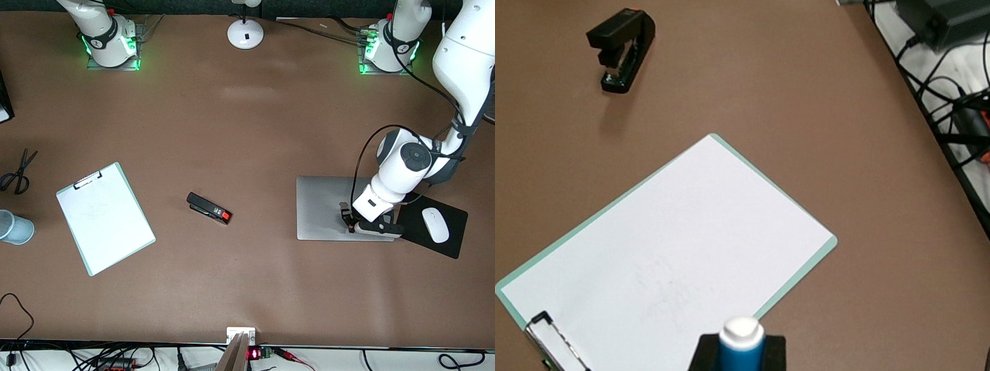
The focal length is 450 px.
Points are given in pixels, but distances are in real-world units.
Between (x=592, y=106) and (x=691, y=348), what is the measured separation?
14.24 inches

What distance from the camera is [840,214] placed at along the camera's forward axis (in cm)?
52.1

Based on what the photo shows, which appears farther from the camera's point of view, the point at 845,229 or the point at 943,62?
the point at 943,62

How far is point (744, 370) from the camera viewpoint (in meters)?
0.152

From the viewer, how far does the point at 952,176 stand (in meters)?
0.547

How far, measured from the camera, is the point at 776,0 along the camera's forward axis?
74.8 centimetres

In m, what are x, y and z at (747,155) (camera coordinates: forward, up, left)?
(0.572, 0.038, -0.008)

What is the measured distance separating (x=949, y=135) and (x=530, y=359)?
1.808ft

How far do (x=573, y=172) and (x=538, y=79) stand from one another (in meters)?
0.181

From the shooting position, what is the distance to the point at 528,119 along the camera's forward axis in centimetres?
61.2

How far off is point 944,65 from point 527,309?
2.130 feet

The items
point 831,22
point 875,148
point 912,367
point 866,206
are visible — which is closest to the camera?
point 912,367

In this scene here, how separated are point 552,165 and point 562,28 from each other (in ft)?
0.876

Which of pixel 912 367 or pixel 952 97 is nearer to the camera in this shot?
pixel 912 367

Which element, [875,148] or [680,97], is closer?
[875,148]

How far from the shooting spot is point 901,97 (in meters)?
0.625

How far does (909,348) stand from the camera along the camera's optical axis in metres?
0.433

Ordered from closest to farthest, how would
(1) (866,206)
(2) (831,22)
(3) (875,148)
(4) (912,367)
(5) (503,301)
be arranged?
(4) (912,367)
(5) (503,301)
(1) (866,206)
(3) (875,148)
(2) (831,22)

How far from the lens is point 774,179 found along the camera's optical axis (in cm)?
55.1

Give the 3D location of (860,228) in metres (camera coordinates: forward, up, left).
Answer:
(0.510, -0.051, -0.140)

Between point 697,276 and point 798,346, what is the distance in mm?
130

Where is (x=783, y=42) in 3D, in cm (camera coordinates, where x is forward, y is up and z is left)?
(69.0, 22.0, -6.4)

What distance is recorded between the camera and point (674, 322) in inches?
17.86
